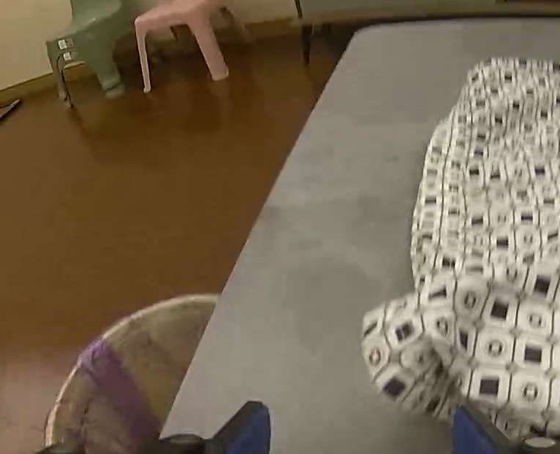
- Estimate the camera's range to the surface at (43, 138). A rough figure will do.
- 202 centimeters
- Depth of the surface at (205, 157) from the viewer? A rough figure will do.
- 148 centimeters
- What is the direct line distance between the surface at (479, 193) and the surface at (226, 56)? A rough figure will do.
- 187 centimeters
- Camera-to-surface at (479, 193) range? A rough figure will do.
- 31 centimeters
- is the surface at (313, 163) further away than 20 centimeters from cam
(Y/N)
- Y
- Work out how far the surface at (313, 163) is from the surface at (205, 157). A rough figure will do.
- 112 centimeters
- Tell me if the surface at (541, 35) is nearer to the camera than 39 centimeters. (Y/N)
- N
